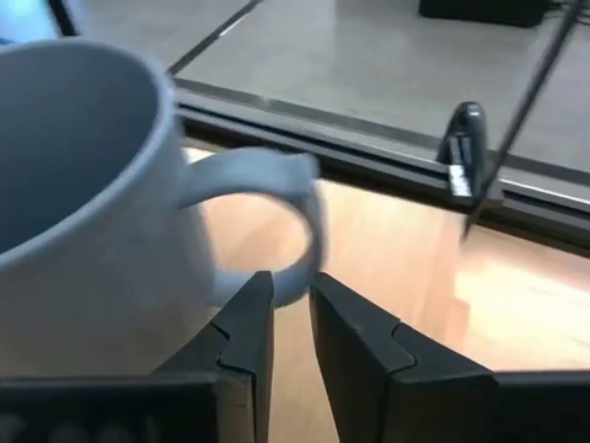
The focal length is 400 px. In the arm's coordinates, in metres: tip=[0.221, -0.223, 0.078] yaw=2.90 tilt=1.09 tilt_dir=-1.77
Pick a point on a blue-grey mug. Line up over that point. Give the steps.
Blue-grey mug: pixel (6, 185)
Where the gripper would land: (301, 301)
Offset right in the picture ≈ -0.096 m
Offset up in the picture ≈ 0.039 m
Picture right, in the arm's axes = (cos(yaw), sin(yaw)) = (cos(2.90), sin(2.90)) = (-0.971, 0.239)
Picture up, in the arm's axes = (-sin(yaw), cos(yaw)) = (-0.239, -0.971)
Move = offset right × picture right + offset up × picture up = -0.096 × (-0.971, 0.239) + 0.039 × (-0.239, -0.971) = (0.084, -0.061) m
Goal = tip + move = (0.221, -0.223) + (0.084, -0.061) = (0.305, -0.284) m
Length of the move = √(0.084² + (-0.061)²) = 0.104 m
Lined up already (within 0.02 m)? 0.104 ≥ 0.02, so no
